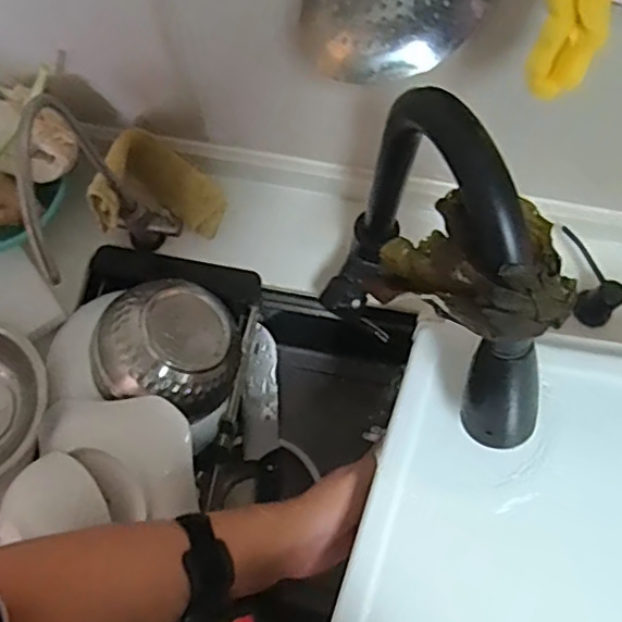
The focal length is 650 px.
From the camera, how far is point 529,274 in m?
0.343

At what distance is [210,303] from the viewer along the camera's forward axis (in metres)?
0.661

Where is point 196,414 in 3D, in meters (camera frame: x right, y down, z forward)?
(-0.118, 0.107, 0.673)

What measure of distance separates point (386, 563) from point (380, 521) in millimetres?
29

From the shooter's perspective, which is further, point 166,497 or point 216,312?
point 216,312

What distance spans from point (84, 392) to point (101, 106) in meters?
0.302

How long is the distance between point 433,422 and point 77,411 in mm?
351

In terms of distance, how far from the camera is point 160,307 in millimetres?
644

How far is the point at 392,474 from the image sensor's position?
49.7 centimetres

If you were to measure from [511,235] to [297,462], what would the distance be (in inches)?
21.55

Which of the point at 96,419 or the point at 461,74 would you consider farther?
the point at 96,419

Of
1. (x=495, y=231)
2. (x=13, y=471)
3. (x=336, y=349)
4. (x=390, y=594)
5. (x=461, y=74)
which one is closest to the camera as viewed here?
(x=495, y=231)

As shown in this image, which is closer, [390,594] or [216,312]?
[390,594]

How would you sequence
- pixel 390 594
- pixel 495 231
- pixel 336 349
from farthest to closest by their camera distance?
pixel 336 349 > pixel 390 594 > pixel 495 231

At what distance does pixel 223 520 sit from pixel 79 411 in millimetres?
227

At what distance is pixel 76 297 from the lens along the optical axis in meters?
0.722

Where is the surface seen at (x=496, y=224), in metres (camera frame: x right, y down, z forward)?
(0.100, -0.047, 0.352)

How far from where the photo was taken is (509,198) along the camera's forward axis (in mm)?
350

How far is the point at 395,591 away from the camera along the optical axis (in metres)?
0.462

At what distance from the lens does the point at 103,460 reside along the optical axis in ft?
1.984

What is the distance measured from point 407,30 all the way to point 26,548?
0.452 metres

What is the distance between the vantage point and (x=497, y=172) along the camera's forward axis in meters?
0.352

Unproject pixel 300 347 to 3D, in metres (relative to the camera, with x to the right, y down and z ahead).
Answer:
(-0.014, 0.051, 0.914)
